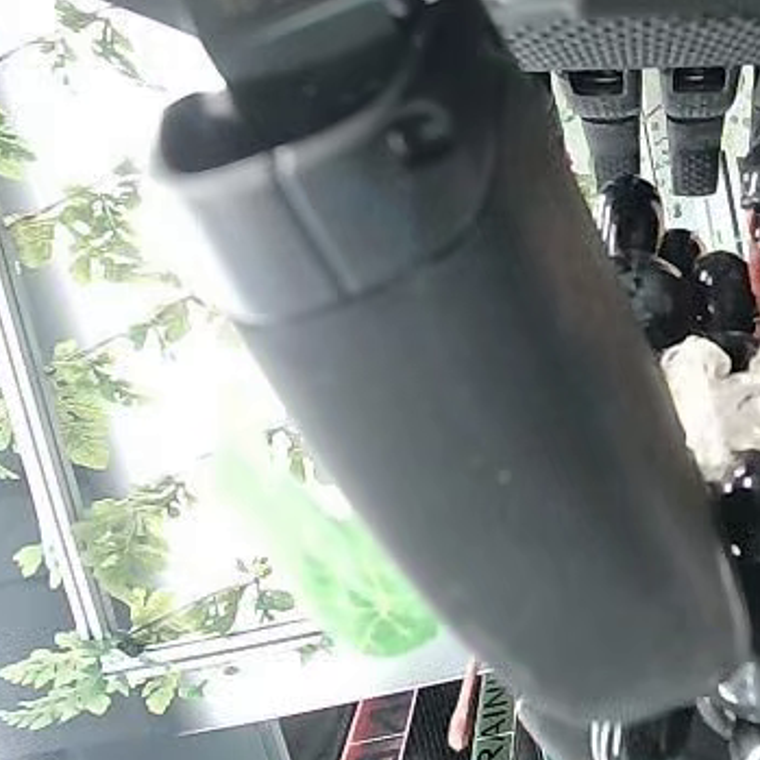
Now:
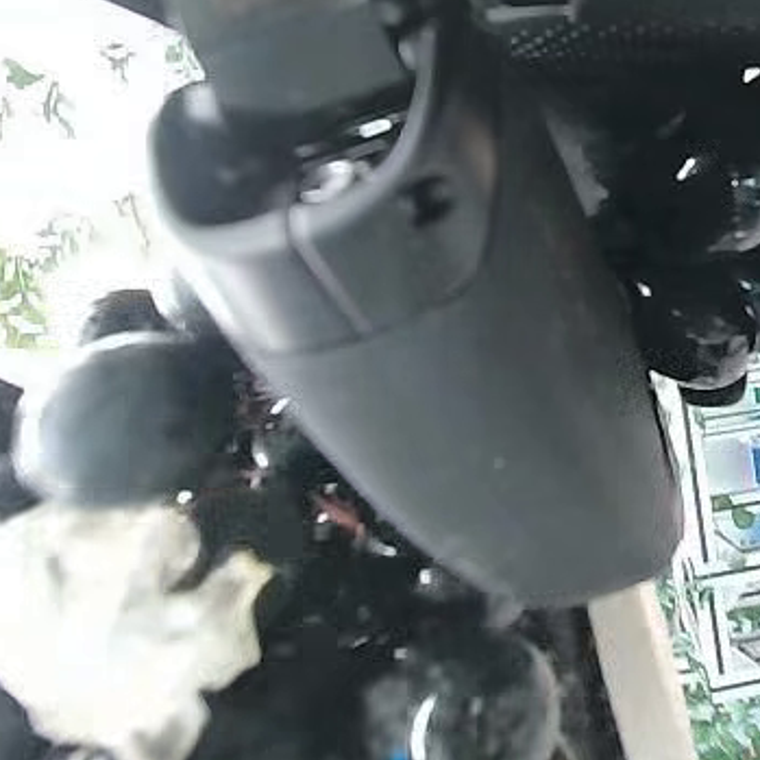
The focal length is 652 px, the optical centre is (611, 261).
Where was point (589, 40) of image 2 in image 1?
on the gripper
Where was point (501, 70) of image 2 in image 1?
on the gripper
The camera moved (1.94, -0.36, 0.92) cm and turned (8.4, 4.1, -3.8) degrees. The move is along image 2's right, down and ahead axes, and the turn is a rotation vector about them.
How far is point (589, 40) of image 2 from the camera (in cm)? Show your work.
Same point in image 1: it moves with the camera, so can't triangulate
Estimated depth ≈ 7.1 cm
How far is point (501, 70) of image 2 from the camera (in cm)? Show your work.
Same point in image 1: it moves with the camera, so can't triangulate
Estimated depth ≈ 6.1 cm
